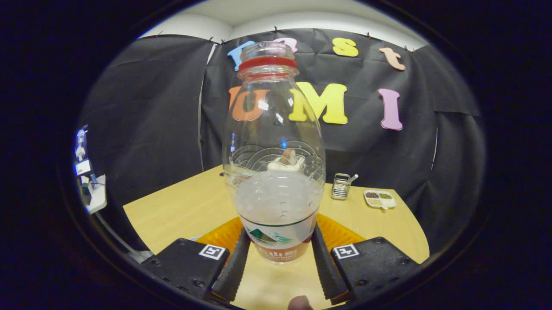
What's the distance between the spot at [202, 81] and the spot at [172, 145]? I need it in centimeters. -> 74.7
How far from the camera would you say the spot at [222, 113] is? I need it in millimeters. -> 1037
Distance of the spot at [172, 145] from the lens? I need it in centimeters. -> 87.5
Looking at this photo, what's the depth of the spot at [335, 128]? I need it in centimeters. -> 76.1
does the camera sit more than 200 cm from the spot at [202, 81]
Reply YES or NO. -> NO
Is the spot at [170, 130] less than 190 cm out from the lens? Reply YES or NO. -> YES
